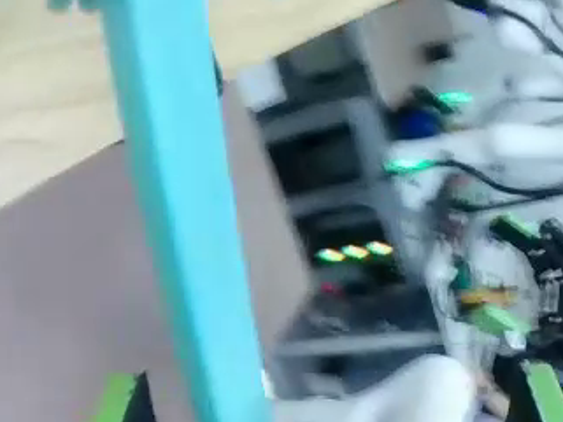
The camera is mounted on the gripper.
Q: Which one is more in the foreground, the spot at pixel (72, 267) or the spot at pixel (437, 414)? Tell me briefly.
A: The spot at pixel (72, 267), by the look of it.
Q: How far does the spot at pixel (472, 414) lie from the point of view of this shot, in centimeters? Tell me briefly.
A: Around 86.9 centimeters.
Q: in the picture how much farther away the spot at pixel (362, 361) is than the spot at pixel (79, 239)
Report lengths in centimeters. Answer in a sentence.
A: The spot at pixel (362, 361) sits 179.5 centimeters further back.
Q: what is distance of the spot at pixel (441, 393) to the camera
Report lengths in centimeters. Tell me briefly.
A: 87.6 centimeters or so.
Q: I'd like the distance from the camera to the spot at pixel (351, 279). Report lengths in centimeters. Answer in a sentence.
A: It's roughly 227.8 centimeters from the lens.
